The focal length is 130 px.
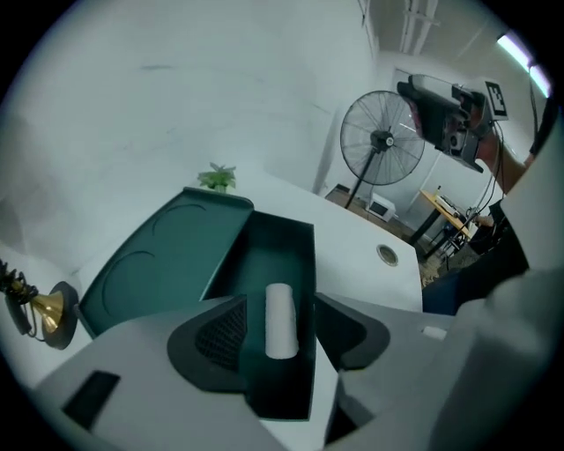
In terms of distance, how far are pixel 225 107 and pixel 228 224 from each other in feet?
0.98

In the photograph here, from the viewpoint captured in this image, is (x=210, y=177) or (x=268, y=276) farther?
(x=210, y=177)

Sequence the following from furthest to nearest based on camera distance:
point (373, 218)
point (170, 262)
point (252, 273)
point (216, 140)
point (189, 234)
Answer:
point (373, 218) > point (216, 140) > point (252, 273) > point (189, 234) > point (170, 262)

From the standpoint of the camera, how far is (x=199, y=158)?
26.9 cm

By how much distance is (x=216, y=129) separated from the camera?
264 millimetres

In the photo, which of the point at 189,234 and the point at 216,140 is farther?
the point at 216,140

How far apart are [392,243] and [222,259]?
0.44 metres

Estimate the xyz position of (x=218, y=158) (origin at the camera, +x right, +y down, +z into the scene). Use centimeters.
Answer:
(-16.6, -17.7, 30.9)

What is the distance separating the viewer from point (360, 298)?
0.698 ft

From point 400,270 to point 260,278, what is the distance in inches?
13.54

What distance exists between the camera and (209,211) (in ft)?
0.69

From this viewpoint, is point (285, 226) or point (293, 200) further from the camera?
point (293, 200)

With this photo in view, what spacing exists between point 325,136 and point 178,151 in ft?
3.02

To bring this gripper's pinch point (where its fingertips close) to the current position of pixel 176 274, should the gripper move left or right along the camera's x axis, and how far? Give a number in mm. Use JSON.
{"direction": "left", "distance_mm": 134}

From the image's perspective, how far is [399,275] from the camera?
0.834 feet

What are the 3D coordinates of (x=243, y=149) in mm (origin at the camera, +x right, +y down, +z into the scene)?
(-113, -232, 360)

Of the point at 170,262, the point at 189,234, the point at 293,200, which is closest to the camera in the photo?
the point at 170,262

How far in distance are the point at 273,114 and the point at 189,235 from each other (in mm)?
463

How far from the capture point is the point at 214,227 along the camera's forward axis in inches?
7.43

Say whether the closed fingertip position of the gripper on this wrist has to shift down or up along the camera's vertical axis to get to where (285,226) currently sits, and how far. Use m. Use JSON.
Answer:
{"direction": "up", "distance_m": 0.052}

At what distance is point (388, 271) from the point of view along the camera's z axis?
0.852ft

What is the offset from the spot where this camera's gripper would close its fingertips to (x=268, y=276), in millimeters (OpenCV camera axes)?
(-31, 34, 112)

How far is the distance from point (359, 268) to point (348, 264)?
0.03 metres

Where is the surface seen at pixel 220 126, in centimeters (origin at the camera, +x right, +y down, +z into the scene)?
(-15.1, -24.9, 26.9)

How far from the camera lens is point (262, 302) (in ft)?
0.62

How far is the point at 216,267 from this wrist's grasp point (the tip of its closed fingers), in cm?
9.3

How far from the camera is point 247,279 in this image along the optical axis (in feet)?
0.69
